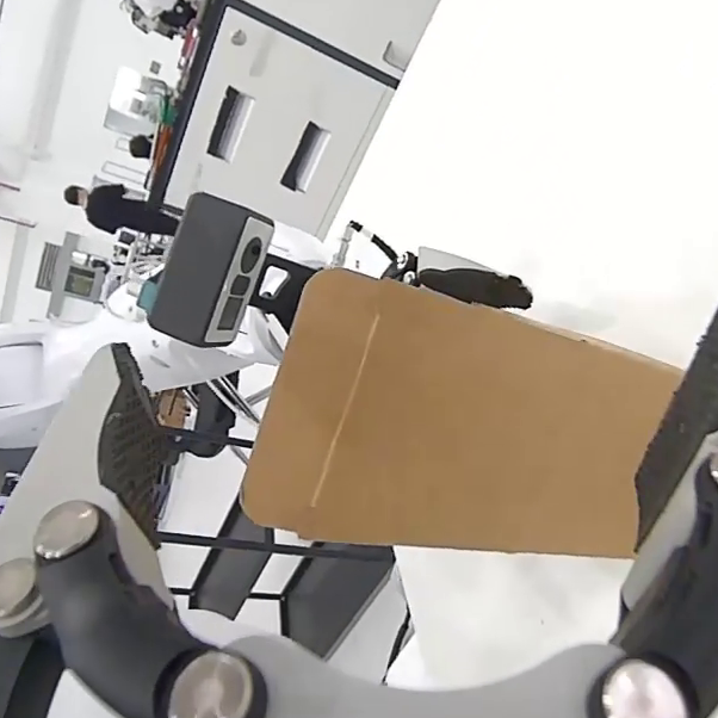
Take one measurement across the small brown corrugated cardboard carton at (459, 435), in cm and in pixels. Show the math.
Physical span ≈ 7.3 cm
Edges: (430, 545), (494, 310)
Apparent span = √((494 − 430)² + (545 − 310)²) = 244 px
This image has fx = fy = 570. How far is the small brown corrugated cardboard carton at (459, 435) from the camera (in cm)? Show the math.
Distance from the camera = focal length × physical span ÷ apparent span = 570 × 7.3 ÷ 244 = 17.1 cm
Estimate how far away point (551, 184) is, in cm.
37.7
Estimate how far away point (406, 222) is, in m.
0.558
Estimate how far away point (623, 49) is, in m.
0.348
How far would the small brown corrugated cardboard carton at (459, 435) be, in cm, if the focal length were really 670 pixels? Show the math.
Distance from the camera = focal length × physical span ÷ apparent span = 670 × 7.3 ÷ 244 = 20.0 cm
